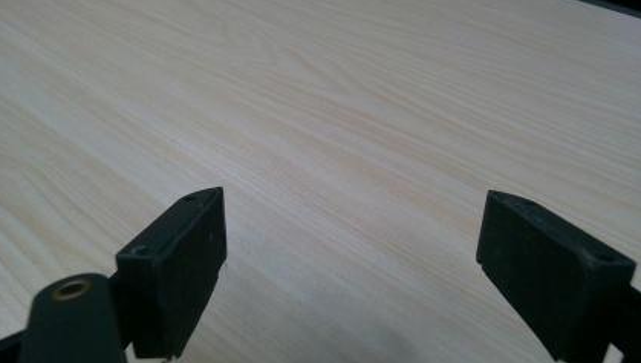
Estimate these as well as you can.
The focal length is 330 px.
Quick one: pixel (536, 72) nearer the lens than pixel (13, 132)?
no
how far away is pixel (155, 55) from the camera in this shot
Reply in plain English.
The distance between the camera and pixel (155, 55) comes out to 226 mm.
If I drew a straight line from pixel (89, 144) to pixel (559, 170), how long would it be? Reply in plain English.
Measured point to point, pixel (89, 144) and pixel (559, 170) are 261 mm apart.
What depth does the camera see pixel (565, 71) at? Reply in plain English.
In this image, the depth of pixel (565, 71) is roughly 279 mm.
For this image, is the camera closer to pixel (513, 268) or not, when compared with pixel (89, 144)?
yes
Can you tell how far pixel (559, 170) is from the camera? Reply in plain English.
The depth at pixel (559, 170) is 196 mm.
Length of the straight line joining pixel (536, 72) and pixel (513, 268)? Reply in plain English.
Pixel (513, 268) lies at a distance from pixel (536, 72) of about 253 mm.
